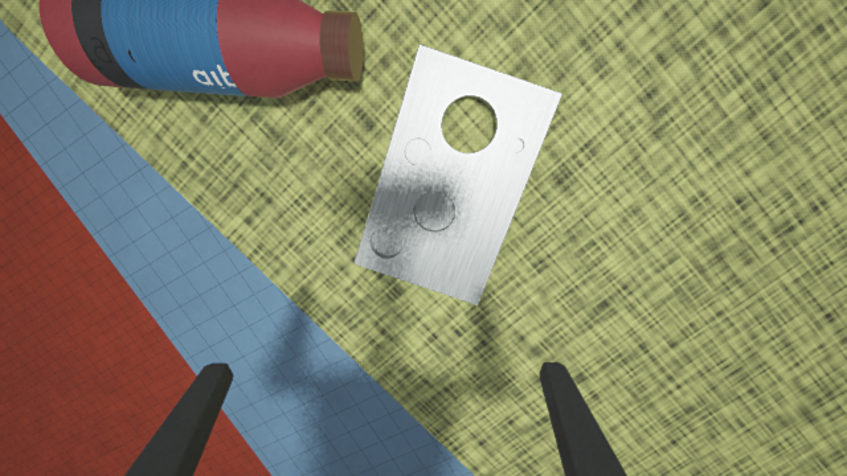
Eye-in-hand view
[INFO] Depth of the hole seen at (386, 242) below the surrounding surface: 6 mm
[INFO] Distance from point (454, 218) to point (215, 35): 140 mm
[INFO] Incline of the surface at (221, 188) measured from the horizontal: 0 deg
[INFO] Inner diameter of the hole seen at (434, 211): 23 mm
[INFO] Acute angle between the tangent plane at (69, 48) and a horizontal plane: 28 deg
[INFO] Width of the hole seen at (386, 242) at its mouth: 19 mm
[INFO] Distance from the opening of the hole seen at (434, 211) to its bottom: 5 mm
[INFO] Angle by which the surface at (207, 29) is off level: 4 deg
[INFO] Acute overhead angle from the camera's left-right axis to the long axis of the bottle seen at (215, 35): 4 deg
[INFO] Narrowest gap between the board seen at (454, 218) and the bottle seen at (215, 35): 24 mm
